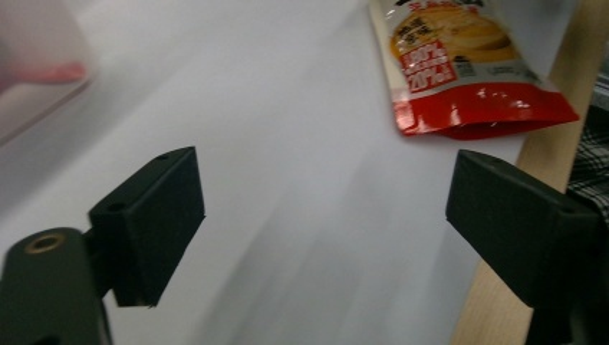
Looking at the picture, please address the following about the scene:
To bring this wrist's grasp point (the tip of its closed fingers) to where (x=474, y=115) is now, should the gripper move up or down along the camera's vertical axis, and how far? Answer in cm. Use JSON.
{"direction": "up", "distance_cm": 3.0}

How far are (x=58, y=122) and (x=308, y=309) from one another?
0.539ft

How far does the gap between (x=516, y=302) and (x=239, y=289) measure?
114 mm

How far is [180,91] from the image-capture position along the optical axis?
7.09 inches

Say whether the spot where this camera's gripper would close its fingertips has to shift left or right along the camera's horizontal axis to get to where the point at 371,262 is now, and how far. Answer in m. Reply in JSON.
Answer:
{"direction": "right", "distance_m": 0.019}

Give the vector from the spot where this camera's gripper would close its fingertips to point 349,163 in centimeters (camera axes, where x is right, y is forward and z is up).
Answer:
(1.3, 4.6, 0.7)

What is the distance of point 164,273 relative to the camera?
0.08 m

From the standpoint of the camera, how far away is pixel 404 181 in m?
0.15

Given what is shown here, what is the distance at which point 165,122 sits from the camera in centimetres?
16.9

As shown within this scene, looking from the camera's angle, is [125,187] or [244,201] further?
[244,201]

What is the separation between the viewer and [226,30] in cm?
20.6

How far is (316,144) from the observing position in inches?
6.41

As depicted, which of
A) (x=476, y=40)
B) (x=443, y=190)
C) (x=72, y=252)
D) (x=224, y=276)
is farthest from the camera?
(x=476, y=40)

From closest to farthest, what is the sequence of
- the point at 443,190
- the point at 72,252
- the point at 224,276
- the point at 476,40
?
the point at 72,252
the point at 224,276
the point at 443,190
the point at 476,40

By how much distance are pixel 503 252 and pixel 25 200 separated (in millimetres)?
196

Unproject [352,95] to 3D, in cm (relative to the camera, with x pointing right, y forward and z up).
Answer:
(2.8, 17.9, 4.4)

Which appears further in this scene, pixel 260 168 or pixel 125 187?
pixel 260 168

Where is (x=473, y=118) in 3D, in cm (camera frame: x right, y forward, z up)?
(8.2, 15.2, 2.7)

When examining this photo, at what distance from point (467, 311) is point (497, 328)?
0.01m

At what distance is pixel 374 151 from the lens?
161mm

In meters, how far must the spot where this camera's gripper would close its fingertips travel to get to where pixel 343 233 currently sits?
0.04

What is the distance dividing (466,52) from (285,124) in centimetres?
10.4

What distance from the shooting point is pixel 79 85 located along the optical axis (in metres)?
0.18

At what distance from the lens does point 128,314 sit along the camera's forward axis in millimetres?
123

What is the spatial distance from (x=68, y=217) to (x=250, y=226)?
0.276 feet

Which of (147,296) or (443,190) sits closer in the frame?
(147,296)

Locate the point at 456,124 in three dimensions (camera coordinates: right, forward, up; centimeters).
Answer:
(7.4, 15.3, 2.4)
